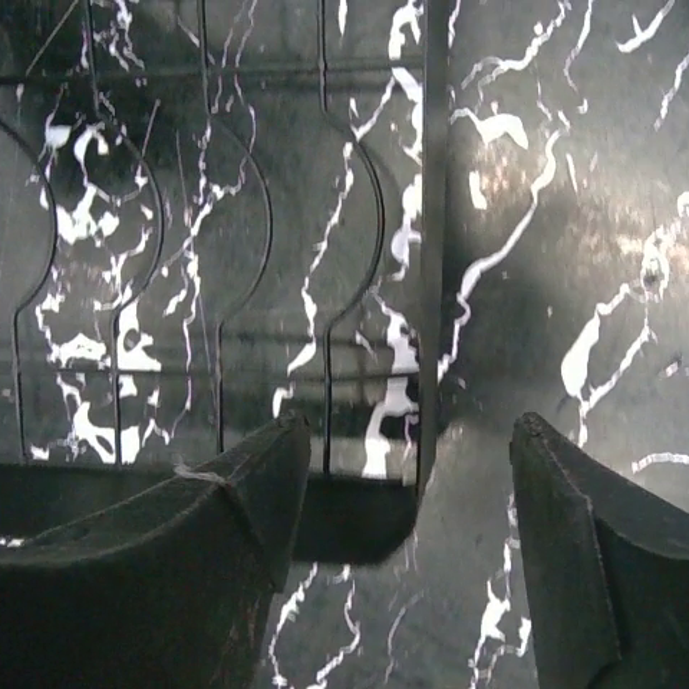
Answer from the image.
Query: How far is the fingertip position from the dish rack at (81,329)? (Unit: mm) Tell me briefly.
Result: The dish rack at (81,329) lies roughly 147 mm from the fingertips.
